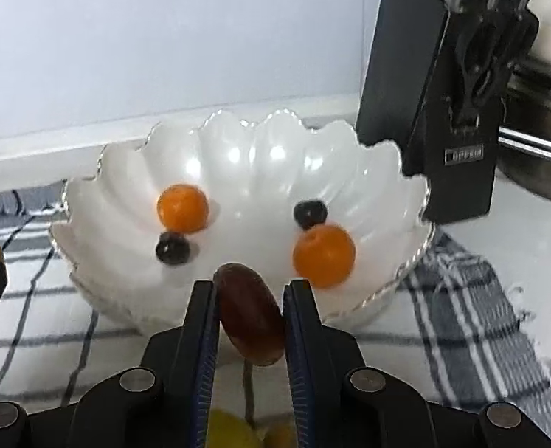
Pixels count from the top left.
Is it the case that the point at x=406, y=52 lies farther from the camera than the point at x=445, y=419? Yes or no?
yes
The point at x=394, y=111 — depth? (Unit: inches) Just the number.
15.4
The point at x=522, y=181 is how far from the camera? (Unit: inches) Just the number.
17.3
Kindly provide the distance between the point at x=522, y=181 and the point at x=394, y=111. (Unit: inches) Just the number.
7.0
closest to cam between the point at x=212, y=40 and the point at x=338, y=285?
point at x=338, y=285
